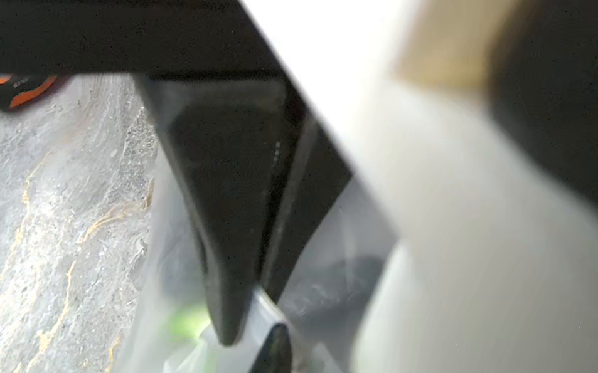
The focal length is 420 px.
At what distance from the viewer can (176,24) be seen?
0.061 meters

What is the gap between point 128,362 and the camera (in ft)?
1.089

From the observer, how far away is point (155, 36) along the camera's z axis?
2.39 inches

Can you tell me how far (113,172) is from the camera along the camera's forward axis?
382 millimetres

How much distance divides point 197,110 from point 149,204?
0.324 m

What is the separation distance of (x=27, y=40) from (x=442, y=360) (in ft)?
0.195

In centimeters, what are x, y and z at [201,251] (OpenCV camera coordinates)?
(-2.2, 1.3, 10.4)

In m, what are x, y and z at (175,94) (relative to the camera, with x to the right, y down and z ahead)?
(-0.019, -0.014, 0.067)

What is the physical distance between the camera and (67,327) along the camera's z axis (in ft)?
1.102

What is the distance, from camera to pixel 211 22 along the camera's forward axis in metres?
0.063

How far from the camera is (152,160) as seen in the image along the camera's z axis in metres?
0.390

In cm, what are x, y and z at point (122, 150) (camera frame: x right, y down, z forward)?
(-15.3, -3.3, 39.0)

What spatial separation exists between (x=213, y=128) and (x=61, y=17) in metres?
0.026

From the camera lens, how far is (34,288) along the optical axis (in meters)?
0.343

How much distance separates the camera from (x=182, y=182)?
0.081m
